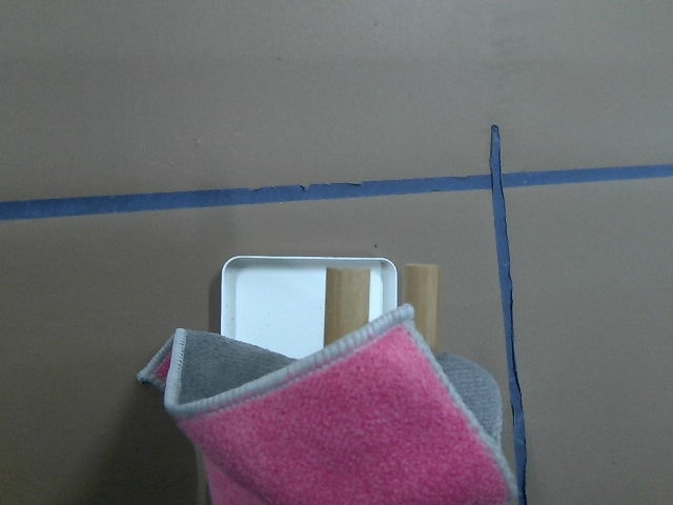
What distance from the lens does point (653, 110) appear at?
14.73 inches

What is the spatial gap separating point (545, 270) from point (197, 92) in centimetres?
25.9

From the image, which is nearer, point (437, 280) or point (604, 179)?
point (437, 280)

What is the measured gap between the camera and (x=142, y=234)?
0.896ft

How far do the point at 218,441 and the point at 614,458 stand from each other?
13.20 inches

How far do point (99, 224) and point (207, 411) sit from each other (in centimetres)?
16.1

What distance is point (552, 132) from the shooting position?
0.35 metres

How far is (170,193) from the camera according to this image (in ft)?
0.91

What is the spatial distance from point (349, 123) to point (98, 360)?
0.20 m

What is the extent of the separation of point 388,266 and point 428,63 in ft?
0.45

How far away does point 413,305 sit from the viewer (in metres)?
0.20

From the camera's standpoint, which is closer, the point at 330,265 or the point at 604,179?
the point at 330,265

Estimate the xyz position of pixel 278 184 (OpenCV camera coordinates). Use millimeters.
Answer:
(-35, -43, 294)

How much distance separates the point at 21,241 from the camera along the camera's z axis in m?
0.26

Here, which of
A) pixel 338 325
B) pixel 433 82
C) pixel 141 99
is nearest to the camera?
pixel 338 325

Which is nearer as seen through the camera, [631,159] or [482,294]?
[482,294]

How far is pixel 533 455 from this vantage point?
1.122 ft

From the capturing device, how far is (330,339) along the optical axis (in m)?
0.16

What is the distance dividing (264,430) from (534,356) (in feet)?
0.83

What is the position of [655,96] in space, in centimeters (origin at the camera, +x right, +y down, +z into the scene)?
(24.5, -12.3, 37.5)

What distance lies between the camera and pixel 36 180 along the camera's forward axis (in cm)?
25.9

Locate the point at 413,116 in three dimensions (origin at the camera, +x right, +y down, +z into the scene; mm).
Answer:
(50, -91, 319)

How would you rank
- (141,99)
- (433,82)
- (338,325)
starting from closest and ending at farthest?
(338,325) → (141,99) → (433,82)
